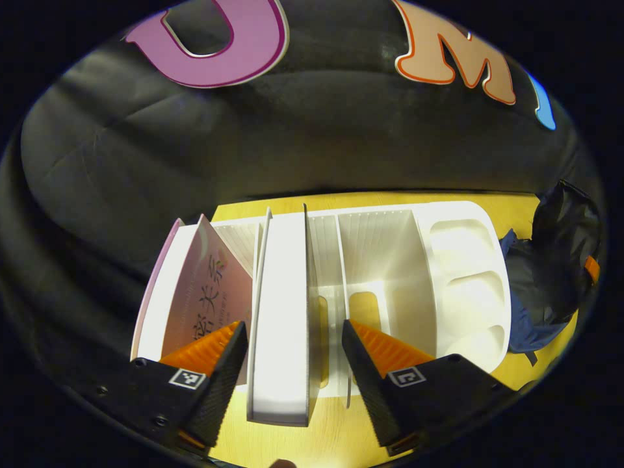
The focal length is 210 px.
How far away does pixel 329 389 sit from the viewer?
0.703 feet

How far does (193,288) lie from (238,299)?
0.076m

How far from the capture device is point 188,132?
264 mm

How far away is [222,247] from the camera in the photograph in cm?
16.4

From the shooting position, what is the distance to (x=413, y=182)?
0.408 meters

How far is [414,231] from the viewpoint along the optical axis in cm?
20.2

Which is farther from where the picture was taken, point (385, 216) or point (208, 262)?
point (385, 216)

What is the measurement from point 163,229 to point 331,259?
39.4 cm

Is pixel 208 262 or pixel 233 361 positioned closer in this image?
pixel 233 361

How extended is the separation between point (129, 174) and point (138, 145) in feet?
0.230

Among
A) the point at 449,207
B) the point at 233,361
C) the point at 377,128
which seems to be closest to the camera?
the point at 233,361

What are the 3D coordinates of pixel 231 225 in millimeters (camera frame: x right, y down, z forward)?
(-89, -10, 216)

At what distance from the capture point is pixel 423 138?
307 mm

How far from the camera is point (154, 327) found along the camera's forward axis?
0.256ft

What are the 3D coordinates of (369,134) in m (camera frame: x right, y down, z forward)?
(0.099, -0.188, 0.301)

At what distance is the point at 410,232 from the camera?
0.698 feet

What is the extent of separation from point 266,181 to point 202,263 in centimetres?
29.4

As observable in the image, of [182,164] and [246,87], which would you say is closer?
[246,87]

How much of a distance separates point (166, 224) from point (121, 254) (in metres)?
0.152

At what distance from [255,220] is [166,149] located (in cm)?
26.1

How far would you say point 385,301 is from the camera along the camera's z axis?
29.7 cm

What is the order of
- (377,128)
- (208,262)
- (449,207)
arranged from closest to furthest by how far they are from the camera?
(208,262) < (449,207) < (377,128)

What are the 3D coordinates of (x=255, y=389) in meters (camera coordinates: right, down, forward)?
(-0.028, 0.094, 0.077)
